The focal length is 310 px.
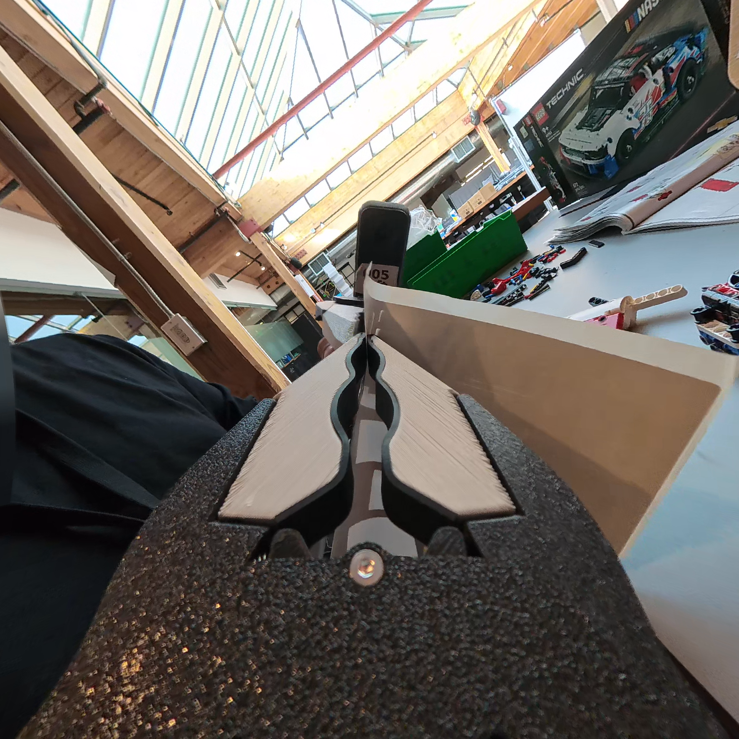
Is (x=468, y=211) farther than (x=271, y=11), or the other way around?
(x=271, y=11)

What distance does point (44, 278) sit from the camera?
2.386m

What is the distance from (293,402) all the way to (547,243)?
0.747 meters

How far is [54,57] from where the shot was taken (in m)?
1.966

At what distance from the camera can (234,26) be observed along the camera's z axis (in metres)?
4.629

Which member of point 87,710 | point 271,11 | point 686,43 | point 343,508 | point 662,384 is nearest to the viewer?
point 87,710

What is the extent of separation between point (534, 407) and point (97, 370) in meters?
0.372

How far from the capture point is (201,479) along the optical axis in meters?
0.070

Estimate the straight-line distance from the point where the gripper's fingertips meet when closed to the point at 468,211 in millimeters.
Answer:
3975

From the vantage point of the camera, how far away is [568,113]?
698 mm

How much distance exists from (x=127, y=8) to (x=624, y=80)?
16.364 ft

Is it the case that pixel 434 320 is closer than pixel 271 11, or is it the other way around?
pixel 434 320

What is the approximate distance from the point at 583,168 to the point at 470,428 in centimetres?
97.1

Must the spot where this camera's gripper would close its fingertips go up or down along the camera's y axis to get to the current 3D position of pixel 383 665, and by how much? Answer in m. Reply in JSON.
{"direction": "down", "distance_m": 0.054}

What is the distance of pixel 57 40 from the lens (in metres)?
1.908

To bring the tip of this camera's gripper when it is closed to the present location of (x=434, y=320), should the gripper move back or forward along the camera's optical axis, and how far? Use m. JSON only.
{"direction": "back", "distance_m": 0.019}

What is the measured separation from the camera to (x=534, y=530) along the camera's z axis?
61 mm

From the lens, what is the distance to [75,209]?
0.908 metres

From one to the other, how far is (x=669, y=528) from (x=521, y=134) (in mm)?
1040

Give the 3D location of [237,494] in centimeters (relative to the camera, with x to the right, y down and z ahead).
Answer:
(-2.9, 2.7, 6.7)

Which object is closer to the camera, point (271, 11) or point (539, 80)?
point (539, 80)

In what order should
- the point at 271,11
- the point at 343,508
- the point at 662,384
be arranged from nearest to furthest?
the point at 343,508, the point at 662,384, the point at 271,11

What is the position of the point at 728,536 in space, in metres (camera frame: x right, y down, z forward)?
(0.139, 0.064, 0.120)

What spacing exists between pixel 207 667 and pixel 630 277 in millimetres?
437

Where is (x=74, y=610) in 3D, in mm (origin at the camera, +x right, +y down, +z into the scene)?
(-162, 132, 170)

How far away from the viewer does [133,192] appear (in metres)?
3.631

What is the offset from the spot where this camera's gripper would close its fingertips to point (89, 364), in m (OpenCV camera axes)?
(-0.271, 0.009, 0.148)
